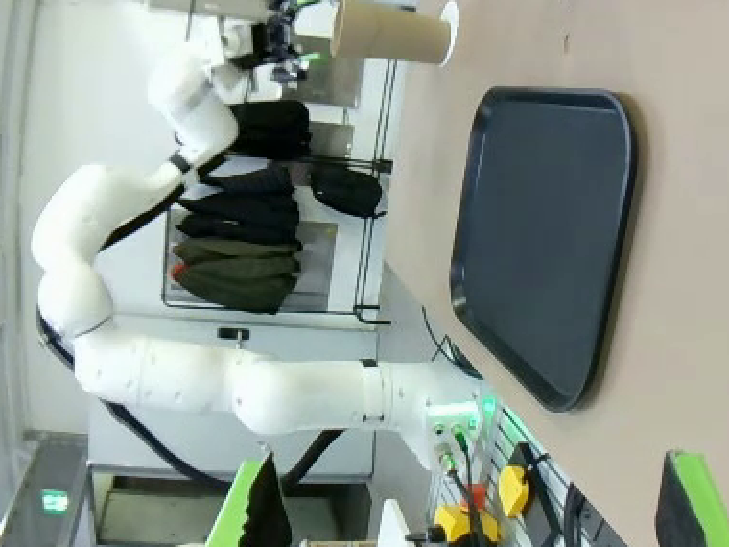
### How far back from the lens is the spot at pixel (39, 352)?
456.5cm

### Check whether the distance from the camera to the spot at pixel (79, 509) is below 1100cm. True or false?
True

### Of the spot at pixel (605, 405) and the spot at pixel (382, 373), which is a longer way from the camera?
The spot at pixel (382, 373)

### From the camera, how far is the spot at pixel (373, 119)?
442.8cm

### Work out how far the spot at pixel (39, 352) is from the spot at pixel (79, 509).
126.3cm

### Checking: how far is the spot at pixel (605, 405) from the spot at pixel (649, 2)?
30.9cm

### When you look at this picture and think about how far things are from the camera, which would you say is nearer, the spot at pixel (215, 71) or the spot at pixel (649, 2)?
The spot at pixel (649, 2)

